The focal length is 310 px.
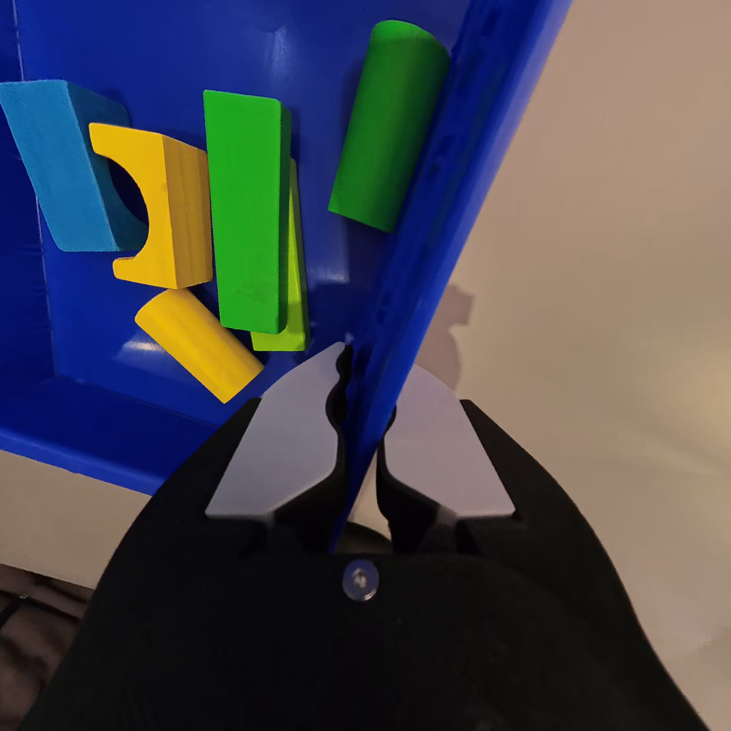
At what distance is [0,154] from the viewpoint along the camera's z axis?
0.143 m

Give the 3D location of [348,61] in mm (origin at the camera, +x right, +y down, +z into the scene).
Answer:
(-7, -130, 131)

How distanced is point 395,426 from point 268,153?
0.117 metres

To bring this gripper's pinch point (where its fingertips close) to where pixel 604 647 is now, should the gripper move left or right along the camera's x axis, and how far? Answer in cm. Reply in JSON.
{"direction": "right", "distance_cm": 3.6}

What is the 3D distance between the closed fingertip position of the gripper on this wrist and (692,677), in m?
0.443

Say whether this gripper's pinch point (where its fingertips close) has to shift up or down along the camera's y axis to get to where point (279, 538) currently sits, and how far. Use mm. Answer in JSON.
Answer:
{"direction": "down", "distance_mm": 40}

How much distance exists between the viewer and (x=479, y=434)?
8.4 cm

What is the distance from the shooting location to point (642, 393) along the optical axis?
17.7 cm

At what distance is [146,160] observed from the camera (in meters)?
0.125

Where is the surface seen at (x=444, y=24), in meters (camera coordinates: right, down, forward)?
(0.031, -0.134, 0.120)

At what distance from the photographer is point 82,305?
0.606 ft

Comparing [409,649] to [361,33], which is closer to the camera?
[409,649]

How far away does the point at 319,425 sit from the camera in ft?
0.283

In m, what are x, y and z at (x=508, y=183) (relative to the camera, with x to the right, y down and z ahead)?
(0.066, -0.084, 0.141)

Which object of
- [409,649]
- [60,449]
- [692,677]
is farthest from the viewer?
[692,677]

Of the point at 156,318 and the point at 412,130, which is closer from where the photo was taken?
the point at 412,130

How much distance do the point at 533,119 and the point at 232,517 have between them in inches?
7.15

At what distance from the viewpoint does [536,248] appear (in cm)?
15.1

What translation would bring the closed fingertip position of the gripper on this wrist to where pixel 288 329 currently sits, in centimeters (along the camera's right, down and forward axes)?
(-3.9, -1.2, 1.6)

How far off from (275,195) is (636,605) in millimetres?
387

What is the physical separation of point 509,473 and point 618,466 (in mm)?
183

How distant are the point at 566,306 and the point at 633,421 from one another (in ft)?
0.287

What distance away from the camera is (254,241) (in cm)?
13.5

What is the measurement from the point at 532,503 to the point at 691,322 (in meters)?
0.171

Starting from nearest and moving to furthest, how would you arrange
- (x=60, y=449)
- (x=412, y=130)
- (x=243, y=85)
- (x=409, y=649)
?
1. (x=409, y=649)
2. (x=412, y=130)
3. (x=243, y=85)
4. (x=60, y=449)

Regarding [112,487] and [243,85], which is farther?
[112,487]

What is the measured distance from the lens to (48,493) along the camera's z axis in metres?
0.257
